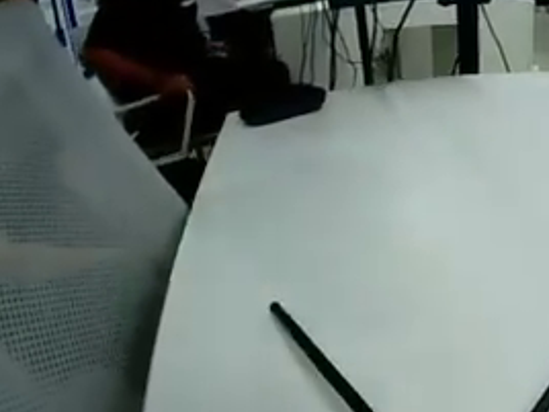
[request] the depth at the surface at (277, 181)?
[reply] 0.356 m
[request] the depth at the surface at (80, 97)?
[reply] 0.307 m
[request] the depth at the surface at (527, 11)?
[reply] 1.595 m
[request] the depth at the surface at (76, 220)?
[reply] 0.261 m
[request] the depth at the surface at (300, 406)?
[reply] 0.171 m
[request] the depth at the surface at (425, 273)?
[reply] 0.220 m
